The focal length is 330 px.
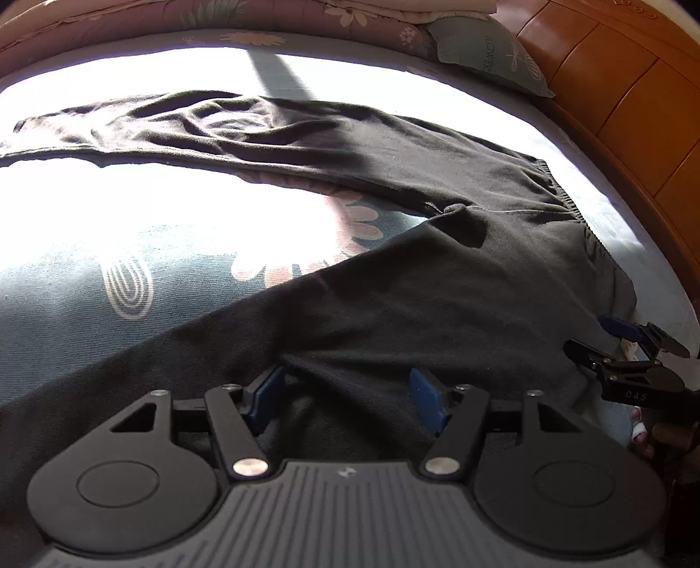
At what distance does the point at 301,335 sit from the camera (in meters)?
0.18

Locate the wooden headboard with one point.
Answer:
(635,109)

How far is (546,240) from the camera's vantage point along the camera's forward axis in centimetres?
32.0

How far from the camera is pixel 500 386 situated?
197 millimetres

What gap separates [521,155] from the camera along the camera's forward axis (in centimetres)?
44.1

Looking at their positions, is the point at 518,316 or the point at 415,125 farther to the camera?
the point at 415,125

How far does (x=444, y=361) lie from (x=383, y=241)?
105 mm

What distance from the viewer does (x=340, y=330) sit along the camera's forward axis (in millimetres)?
189

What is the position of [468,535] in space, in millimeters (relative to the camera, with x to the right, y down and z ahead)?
(21, 41, 41)

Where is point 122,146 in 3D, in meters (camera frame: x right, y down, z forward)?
(-0.216, -0.143, 0.235)

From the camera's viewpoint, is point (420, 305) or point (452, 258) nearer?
point (420, 305)

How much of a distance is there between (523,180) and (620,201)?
46.8 cm

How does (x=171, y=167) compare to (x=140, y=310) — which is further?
(x=171, y=167)

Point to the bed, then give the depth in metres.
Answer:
(110,306), 0.161 metres

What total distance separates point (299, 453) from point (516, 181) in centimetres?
40.1

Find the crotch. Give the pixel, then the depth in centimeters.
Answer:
[455,214], 26.4 centimeters

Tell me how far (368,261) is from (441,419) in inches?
5.66

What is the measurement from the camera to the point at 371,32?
665 mm

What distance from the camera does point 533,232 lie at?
1.052 ft

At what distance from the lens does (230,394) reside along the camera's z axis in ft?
0.32
